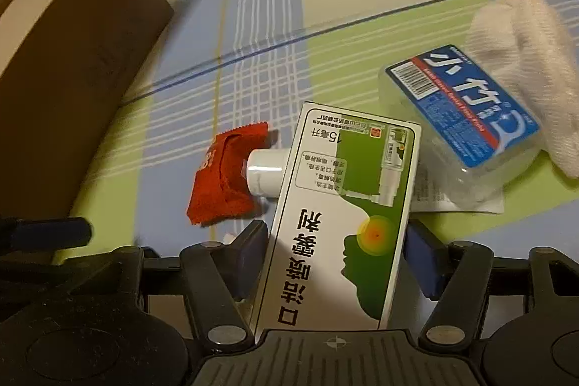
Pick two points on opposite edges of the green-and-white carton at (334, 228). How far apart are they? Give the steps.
Physical size: about 4.9 cm
Edge pixels: (274, 216), (402, 242)
Size in the image = sqrt((402 - 274)^2 + (242 - 216)^2) = 131 px
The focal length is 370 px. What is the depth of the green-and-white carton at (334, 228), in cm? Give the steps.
Depth = focal length * physical size / size in the image = 370 * 4.9 / 131 = 13.8 cm
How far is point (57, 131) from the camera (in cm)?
24.7
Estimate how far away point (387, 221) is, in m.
0.14
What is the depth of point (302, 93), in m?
0.26
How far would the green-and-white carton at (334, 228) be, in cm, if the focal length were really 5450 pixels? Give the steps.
Depth = focal length * physical size / size in the image = 5450 * 4.9 / 131 = 203.9 cm
